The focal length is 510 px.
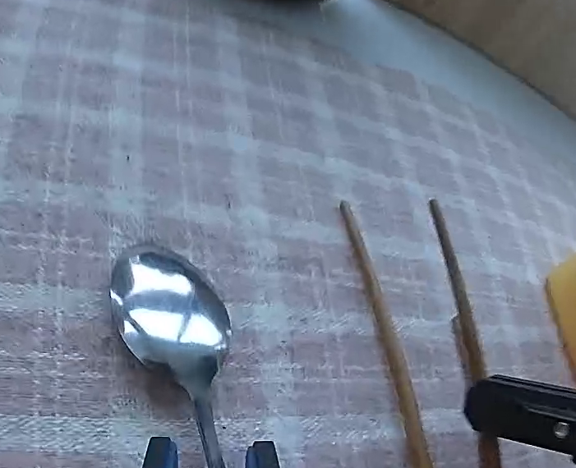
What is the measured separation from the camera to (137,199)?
16.9cm

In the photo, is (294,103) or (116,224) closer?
(116,224)

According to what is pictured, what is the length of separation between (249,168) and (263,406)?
9.6 centimetres

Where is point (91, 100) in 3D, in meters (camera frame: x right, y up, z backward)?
(-0.074, 0.055, -0.184)

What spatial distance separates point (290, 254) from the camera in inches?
7.54

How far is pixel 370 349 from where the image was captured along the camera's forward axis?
0.188 meters

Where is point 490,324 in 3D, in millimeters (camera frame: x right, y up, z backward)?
(103, -41, -239)

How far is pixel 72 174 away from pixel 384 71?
228 millimetres

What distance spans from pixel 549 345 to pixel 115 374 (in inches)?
9.55

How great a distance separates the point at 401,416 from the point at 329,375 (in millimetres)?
35

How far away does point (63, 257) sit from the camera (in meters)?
0.144

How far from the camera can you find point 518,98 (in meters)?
0.477

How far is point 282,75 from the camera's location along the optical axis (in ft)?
0.840

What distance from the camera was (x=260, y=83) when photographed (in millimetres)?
242

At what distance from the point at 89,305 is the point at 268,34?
19.7 centimetres

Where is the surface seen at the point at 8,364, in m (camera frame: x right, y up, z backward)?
(-0.075, -0.033, -0.119)

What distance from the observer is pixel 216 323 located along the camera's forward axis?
15.2 centimetres

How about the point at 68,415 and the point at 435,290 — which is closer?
the point at 68,415

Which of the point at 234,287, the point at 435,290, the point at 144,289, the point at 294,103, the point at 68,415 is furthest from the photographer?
the point at 294,103

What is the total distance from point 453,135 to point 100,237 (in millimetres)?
251

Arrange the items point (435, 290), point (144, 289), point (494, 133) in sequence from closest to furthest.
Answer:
1. point (144, 289)
2. point (435, 290)
3. point (494, 133)

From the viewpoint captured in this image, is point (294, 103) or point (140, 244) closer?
point (140, 244)

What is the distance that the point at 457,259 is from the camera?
0.249m
